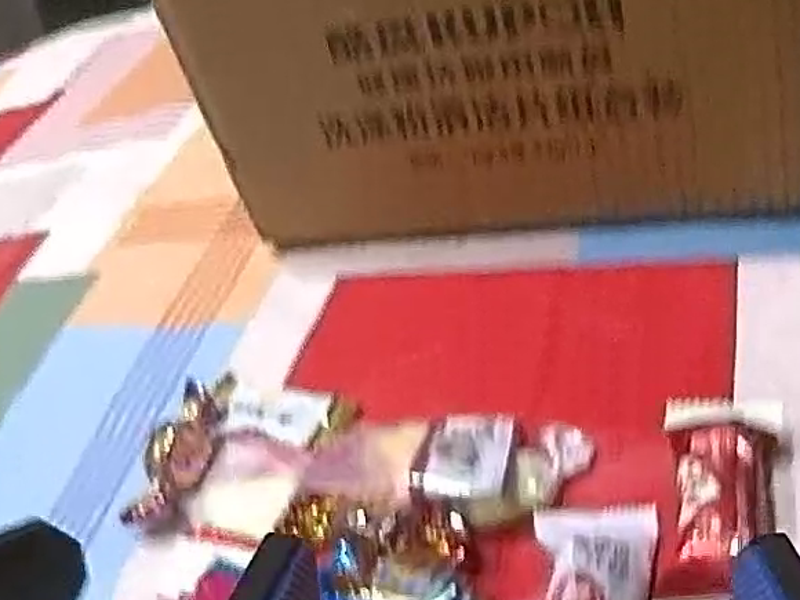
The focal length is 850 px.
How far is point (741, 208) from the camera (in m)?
0.298
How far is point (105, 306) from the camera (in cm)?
36.1
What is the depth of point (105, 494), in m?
0.276
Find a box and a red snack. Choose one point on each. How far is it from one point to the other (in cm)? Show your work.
Box: pixel (530, 0), depth ≈ 25.4 cm
Red snack: pixel (722, 442), depth ≈ 21.8 cm
Difference in the image plane ≈ 14.1 cm
Depth difference = 25.4 - 21.8 = 3.6 cm
Distance = √(difference in the image plane² + depth difference²) = √(14.1² + 3.6²) = 14.6 cm
